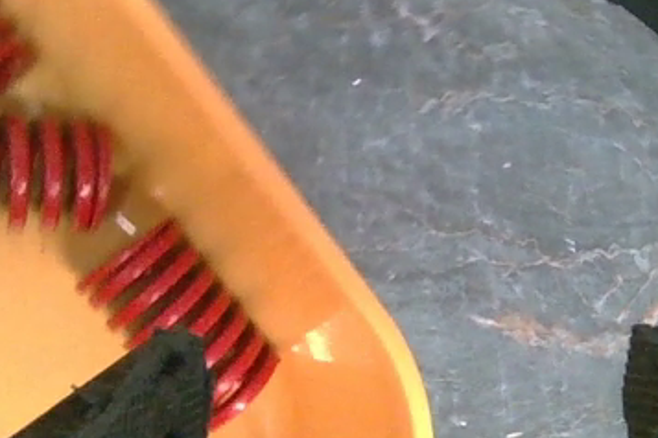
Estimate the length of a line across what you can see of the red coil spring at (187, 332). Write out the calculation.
True span ≈ 5.1 cm
Edge pixels: (124, 250), (244, 406)
Apparent span = √((244 - 124)² + (406 - 250)²) = 197 px
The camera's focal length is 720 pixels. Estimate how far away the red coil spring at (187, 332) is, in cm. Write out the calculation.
Depth = focal length × true span / apparent span = 720 × 5.1 / 197 = 18.6 cm
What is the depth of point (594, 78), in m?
0.345
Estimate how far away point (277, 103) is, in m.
0.249
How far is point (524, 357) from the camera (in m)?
0.275
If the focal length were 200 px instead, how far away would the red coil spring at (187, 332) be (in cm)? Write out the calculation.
Depth = focal length × true span / apparent span = 200 × 5.1 / 197 = 5.2 cm
